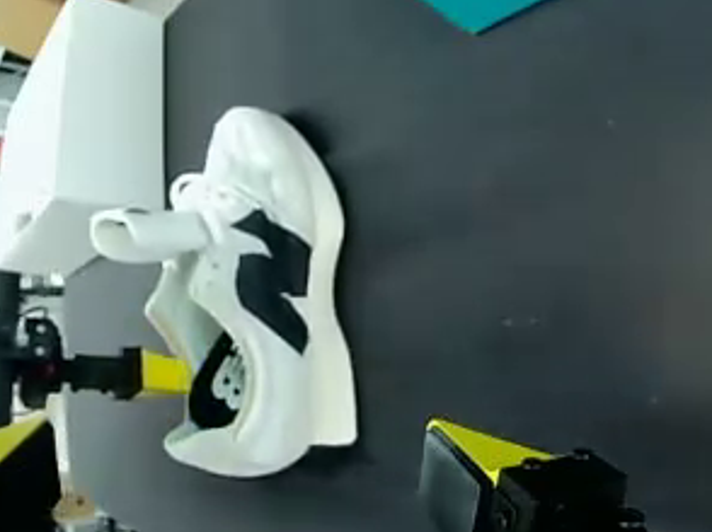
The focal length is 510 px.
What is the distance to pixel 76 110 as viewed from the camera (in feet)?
1.638

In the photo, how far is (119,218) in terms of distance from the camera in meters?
0.292

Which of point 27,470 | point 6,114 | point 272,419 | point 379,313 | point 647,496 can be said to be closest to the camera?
point 27,470

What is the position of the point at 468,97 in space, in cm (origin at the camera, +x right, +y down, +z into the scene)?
(7.7, -10.8, 31.8)

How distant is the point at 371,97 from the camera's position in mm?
375

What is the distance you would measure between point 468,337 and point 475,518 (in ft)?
0.747

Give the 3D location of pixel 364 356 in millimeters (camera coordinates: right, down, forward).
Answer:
(7, 63, 358)

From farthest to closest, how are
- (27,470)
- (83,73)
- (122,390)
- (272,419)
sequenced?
(83,73)
(272,419)
(122,390)
(27,470)

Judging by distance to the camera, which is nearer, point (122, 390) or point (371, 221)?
point (122, 390)

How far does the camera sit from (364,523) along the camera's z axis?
338mm

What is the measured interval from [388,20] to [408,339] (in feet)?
0.784

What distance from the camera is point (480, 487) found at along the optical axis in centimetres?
8.5

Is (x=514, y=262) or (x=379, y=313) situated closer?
(x=514, y=262)

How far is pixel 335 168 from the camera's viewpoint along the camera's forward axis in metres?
0.395

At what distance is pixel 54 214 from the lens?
0.508 m

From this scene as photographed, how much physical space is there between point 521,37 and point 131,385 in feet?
1.081

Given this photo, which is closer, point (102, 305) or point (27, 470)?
point (27, 470)

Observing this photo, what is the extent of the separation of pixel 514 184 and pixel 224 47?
0.382 m

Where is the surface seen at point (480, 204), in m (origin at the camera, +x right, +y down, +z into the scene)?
(0.078, -0.037, 0.310)

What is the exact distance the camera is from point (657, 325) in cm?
23.2

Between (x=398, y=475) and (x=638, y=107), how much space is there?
0.270 m

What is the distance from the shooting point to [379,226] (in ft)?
1.186
